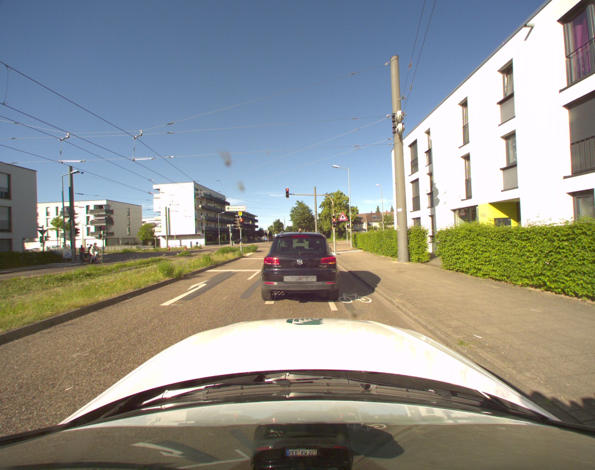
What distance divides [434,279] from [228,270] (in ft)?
26.6

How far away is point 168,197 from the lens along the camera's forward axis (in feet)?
188

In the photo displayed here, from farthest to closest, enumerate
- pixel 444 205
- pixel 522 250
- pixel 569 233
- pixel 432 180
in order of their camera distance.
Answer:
pixel 432 180 → pixel 444 205 → pixel 522 250 → pixel 569 233

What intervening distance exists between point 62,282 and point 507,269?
591 inches

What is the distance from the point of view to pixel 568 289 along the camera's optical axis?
4.53m

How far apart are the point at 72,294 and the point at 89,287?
1.07 metres

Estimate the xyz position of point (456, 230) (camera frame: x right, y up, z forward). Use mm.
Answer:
(5213, 121, 7476)

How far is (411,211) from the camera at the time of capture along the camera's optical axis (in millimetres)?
17409

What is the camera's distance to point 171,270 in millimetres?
8059

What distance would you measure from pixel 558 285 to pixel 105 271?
1620 cm

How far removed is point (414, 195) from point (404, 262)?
29.9 feet

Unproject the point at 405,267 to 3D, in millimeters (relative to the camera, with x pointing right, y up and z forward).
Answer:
(4185, -1353, 9019)

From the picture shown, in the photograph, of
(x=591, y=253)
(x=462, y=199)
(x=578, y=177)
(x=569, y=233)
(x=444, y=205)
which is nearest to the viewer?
(x=591, y=253)

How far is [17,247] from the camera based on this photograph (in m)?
20.4

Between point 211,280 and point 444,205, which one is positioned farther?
point 444,205

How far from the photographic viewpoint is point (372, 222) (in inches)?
2832

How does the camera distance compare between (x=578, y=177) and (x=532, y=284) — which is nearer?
(x=532, y=284)

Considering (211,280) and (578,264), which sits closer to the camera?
(578,264)

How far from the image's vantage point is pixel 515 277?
560 cm

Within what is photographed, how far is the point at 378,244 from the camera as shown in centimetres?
1496

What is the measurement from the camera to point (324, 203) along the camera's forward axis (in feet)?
166

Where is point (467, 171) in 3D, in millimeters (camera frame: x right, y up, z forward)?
(8886, 3273, 11914)

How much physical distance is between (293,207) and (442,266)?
61.8 metres
